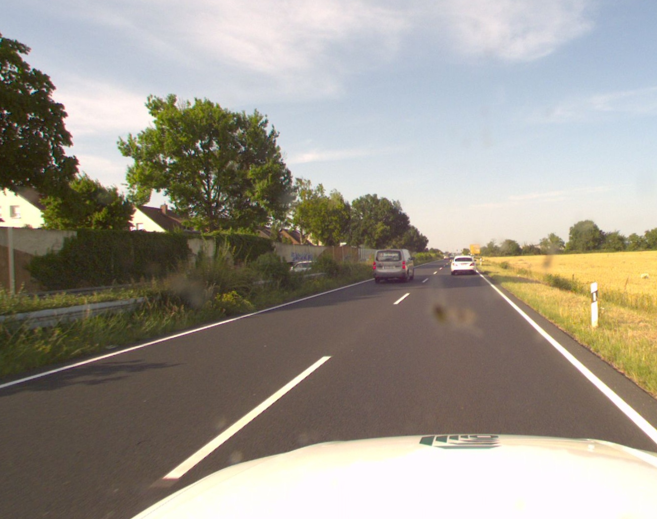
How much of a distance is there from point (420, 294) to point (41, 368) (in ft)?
41.0

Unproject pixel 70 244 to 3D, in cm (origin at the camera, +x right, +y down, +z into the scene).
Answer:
(-1219, -76, 2809)

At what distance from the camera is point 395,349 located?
25.3ft

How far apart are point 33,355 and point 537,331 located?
818 centimetres

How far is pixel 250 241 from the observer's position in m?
47.5

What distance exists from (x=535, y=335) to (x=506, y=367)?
8.96ft

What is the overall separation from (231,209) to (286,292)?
43.4 metres

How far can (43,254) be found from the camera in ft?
87.7

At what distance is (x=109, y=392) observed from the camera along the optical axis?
6.29 meters

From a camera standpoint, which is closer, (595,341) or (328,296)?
(595,341)

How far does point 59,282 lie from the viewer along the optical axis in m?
27.4

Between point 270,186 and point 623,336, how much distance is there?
43.2m

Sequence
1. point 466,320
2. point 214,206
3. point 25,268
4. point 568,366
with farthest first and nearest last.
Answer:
point 214,206 > point 25,268 > point 466,320 > point 568,366

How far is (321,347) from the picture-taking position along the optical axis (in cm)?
843

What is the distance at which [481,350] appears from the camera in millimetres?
7211

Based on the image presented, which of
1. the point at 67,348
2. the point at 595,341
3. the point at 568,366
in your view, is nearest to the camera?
the point at 568,366

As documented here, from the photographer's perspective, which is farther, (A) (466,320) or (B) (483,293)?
(B) (483,293)

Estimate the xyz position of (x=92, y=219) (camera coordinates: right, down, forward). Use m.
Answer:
(-13.82, -2.51, 34.51)

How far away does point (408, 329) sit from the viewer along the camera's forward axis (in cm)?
979

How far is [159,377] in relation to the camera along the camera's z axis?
22.4ft

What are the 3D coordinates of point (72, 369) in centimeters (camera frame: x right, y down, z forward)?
(-336, 150, 782)

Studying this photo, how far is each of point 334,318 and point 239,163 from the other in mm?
46082

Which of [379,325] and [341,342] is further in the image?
[379,325]
